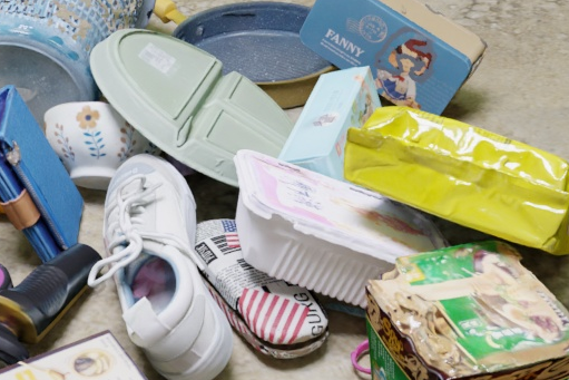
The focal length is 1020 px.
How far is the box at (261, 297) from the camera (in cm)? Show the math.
Edge pixels: (196, 229), (321, 347)
Real size ≈ 13.6 cm
Size in pixels = √((321 − 196)² + (347 − 229)²) = 172 px
Distance from the camera = focal length × real size ÷ size in pixels = 1020 × 13.6 ÷ 172 = 80.7 cm
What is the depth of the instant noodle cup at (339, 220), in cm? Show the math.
Edge pixels: (235, 167), (445, 244)
Real size ≈ 17.2 cm
Size in pixels = √((445 − 235)² + (244 − 167)²) = 224 px
Distance from the camera = focal length × real size ÷ size in pixels = 1020 × 17.2 ÷ 224 = 78.3 cm
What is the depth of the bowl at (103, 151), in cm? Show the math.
Edge pixels: (47, 110), (110, 180)
Real size ≈ 8.7 cm
Size in pixels = √((110 − 47)² + (180 − 110)²) = 94 px
Distance from the camera = focal length × real size ÷ size in pixels = 1020 × 8.7 ÷ 94 = 94.4 cm
